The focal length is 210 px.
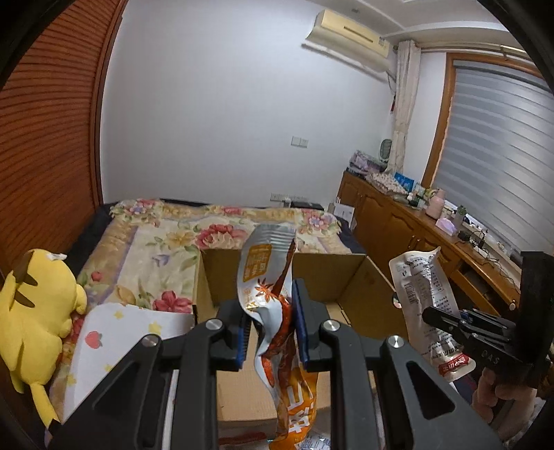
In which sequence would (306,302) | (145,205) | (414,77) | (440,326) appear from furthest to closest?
(414,77) > (145,205) > (440,326) > (306,302)

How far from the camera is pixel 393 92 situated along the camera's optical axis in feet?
5.83

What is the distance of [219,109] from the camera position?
1.59 m

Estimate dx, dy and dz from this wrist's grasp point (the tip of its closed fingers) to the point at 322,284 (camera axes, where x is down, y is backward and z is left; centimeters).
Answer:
(7.0, -26.2, -9.1)

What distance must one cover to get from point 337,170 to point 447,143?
1.24 meters

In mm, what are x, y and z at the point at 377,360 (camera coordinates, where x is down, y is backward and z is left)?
(50, -63, -39)

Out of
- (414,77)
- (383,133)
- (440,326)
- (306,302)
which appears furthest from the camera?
(383,133)

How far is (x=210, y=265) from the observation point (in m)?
0.31

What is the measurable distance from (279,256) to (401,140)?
2.20 m

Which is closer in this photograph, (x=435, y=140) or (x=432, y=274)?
(x=432, y=274)

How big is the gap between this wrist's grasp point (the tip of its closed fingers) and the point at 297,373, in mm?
57

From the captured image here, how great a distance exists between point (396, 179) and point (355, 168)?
465 millimetres

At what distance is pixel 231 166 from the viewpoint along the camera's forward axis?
6.247 feet

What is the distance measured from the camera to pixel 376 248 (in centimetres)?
170.7

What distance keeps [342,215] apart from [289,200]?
588 millimetres

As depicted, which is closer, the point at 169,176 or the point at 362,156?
the point at 169,176

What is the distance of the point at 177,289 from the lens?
2.254 ft

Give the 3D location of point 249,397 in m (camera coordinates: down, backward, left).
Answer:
(0.222, -0.216, 0.035)

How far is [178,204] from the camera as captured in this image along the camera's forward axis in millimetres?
1198

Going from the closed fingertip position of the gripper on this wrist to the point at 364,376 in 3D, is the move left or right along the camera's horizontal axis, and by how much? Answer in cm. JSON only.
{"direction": "right", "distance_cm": 2.7}

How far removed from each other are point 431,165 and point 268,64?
1.73m

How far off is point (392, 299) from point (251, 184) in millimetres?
1888

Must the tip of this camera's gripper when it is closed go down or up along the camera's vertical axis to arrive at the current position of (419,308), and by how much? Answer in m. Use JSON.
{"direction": "down", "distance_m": 0.051}

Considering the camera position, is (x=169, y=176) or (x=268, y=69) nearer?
(x=268, y=69)

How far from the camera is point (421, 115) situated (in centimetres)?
149.6

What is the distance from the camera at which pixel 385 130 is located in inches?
79.71

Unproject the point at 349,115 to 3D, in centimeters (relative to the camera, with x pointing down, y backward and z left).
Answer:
(-118.1, -187.7, -76.8)
